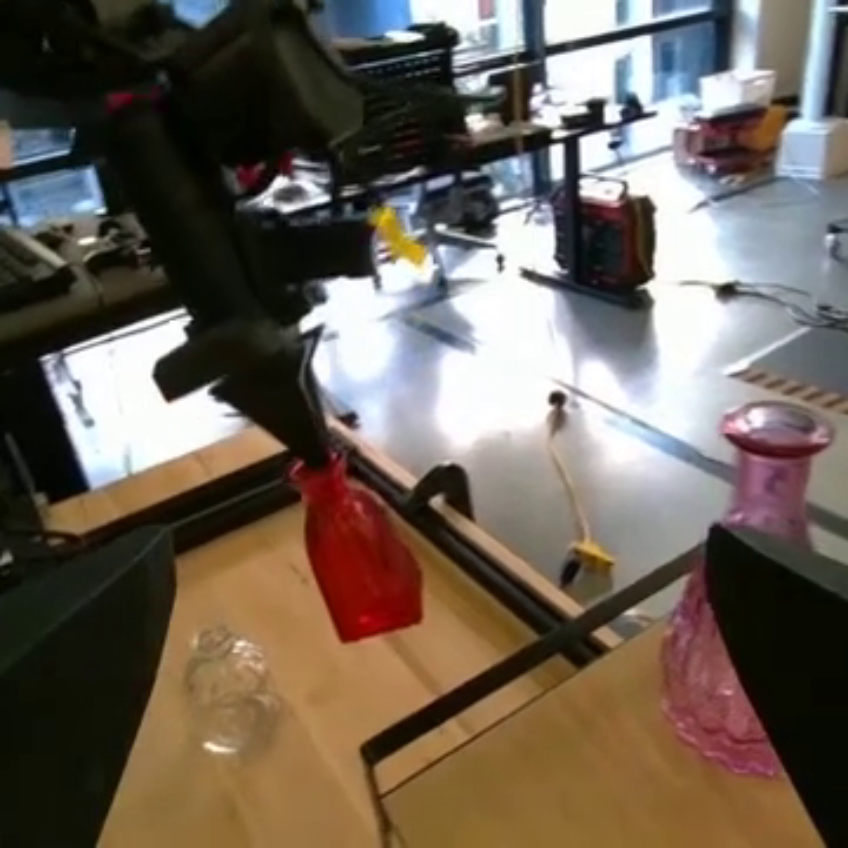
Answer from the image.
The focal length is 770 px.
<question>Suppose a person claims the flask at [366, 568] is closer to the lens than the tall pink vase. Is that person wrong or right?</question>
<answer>Wrong.</answer>
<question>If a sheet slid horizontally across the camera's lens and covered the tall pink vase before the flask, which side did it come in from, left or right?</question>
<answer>Right.</answer>
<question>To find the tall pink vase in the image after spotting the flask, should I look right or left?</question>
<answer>Right.</answer>
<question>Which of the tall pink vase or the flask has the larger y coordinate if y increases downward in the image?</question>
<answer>The flask.</answer>
